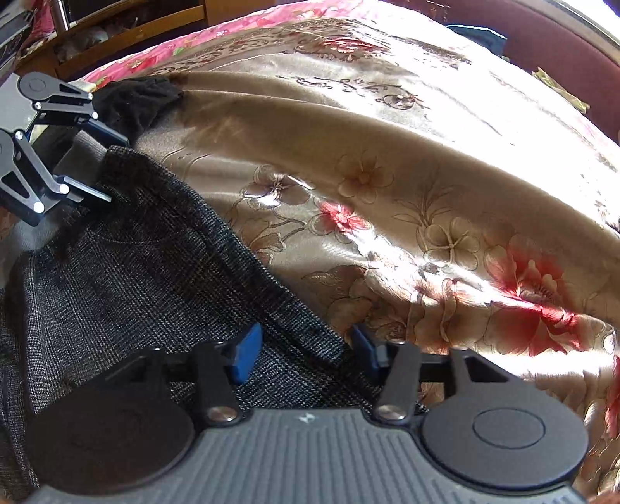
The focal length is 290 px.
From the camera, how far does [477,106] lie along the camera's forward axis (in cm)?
29.0

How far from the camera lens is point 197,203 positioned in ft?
0.50

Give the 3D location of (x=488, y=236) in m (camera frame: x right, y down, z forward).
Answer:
(0.127, -0.016, 0.172)

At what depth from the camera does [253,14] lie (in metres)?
0.62

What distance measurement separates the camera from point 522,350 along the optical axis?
12.7cm

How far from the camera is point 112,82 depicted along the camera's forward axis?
0.31m

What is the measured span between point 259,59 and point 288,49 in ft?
0.22

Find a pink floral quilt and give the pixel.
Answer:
[162, 50]

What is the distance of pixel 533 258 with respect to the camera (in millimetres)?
161

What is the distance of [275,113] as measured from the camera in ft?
0.78

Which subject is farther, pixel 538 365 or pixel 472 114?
pixel 472 114

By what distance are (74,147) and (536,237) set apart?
380 mm

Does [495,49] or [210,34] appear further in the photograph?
[495,49]

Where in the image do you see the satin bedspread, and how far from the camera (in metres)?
(387,186), 0.199 metres

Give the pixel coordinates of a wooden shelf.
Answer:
[128, 27]

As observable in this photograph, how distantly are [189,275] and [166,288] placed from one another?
1.5cm

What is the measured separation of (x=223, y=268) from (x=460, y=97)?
366 mm

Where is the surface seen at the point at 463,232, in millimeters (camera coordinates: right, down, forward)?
(107, -18, 175)

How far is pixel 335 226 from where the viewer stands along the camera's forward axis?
0.566 ft

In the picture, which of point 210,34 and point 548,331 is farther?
point 210,34
